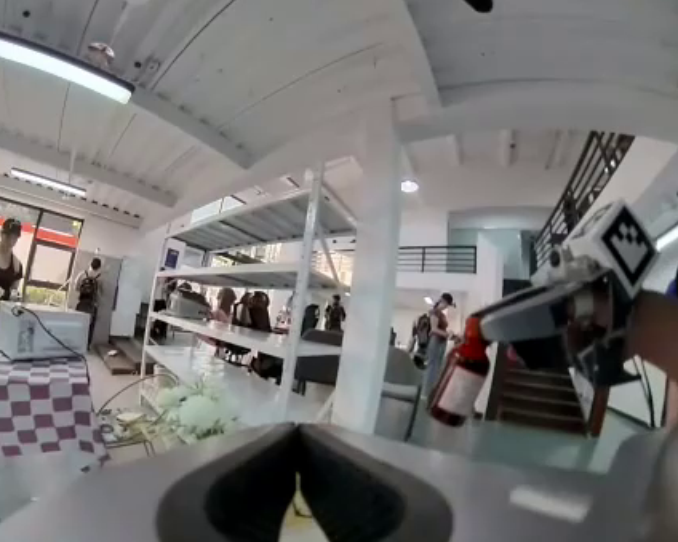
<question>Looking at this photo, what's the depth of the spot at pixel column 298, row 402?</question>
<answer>around 147 centimeters</answer>
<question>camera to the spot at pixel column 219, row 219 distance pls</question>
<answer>around 166 centimeters</answer>
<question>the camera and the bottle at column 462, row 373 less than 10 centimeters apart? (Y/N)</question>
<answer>N</answer>
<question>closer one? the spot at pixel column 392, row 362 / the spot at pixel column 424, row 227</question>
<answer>the spot at pixel column 392, row 362</answer>
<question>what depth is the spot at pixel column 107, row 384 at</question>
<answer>around 184 centimeters</answer>
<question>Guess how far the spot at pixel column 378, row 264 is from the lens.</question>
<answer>around 142 centimeters</answer>
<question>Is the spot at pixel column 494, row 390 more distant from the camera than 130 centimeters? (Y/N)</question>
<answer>Y</answer>
